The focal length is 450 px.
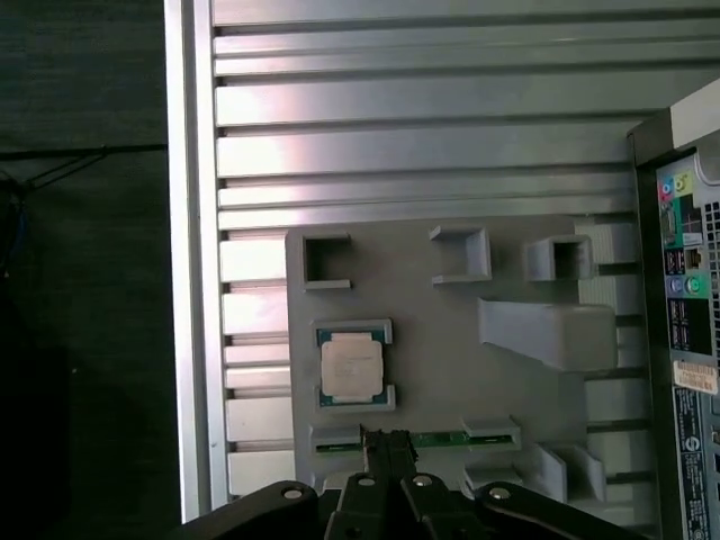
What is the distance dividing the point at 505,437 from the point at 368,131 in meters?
0.246

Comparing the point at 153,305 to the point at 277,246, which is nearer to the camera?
the point at 277,246

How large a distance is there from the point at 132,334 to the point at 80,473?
1.248 feet

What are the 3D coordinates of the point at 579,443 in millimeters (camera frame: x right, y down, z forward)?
(166, 126, 330)

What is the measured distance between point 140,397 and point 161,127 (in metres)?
0.722

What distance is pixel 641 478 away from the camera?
13.21 inches

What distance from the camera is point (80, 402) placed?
1159 millimetres

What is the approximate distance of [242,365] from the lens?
0.338 m

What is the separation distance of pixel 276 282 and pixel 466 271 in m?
0.144

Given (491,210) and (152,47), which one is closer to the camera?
(491,210)

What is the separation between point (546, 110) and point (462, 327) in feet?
0.593

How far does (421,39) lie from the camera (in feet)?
1.136

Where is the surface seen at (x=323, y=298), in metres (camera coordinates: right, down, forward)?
(-0.025, 0.018, 0.332)

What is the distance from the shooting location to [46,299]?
117.7cm

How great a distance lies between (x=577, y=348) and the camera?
0.193 meters

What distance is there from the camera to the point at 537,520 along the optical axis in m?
0.096

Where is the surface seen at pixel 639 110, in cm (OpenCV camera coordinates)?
(22.0, -12.8, 34.5)

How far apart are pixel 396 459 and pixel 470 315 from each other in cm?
21.0

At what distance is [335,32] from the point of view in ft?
1.136

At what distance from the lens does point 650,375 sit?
0.321 meters

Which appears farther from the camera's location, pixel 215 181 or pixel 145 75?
pixel 145 75
